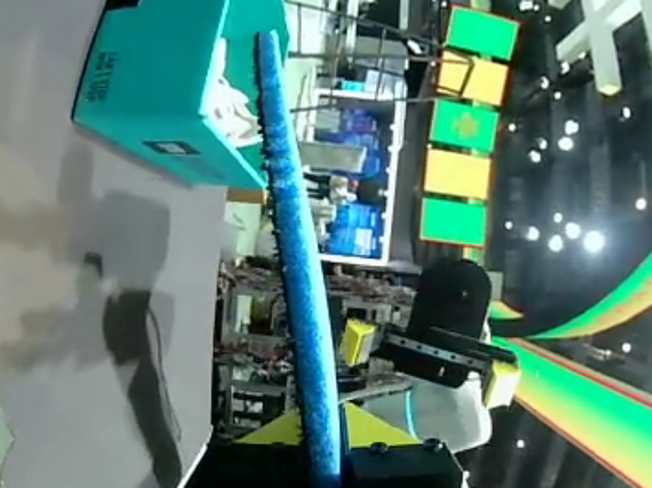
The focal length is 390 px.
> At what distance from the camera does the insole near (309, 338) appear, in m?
Around 0.070 meters
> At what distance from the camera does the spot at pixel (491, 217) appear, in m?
Around 6.739 meters
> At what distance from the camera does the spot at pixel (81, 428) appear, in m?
Around 0.339 meters
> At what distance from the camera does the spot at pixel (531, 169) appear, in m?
Around 5.784 meters
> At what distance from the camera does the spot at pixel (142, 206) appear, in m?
Around 0.487 meters
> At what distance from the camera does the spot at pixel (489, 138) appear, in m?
Around 6.586 meters
